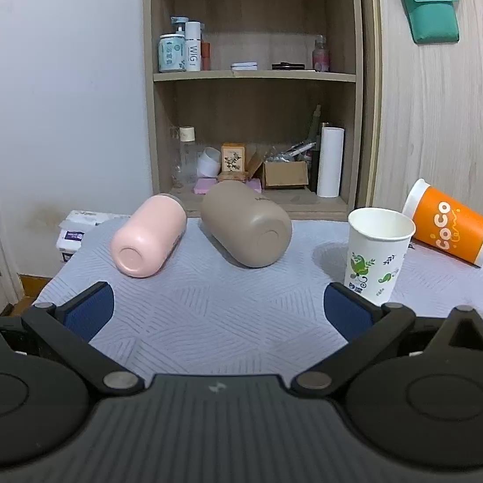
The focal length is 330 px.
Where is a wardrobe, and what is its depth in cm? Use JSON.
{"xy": [454, 113], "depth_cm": 60.3}
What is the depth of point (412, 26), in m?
0.540
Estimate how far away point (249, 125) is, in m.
1.006
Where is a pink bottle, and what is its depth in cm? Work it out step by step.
Location: (143, 243)
Opposite edges: (130, 218), (169, 254)
Size in the image = √((169 − 130)² + (254 − 218)²) = 53 px
Physical size ≈ 5.8 cm
Depth = focal length × physical size ÷ size in the image = 330 × 5.8 ÷ 53 = 36.1 cm
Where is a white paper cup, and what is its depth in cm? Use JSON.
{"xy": [371, 267], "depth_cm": 27.6}
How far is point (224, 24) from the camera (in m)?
0.895
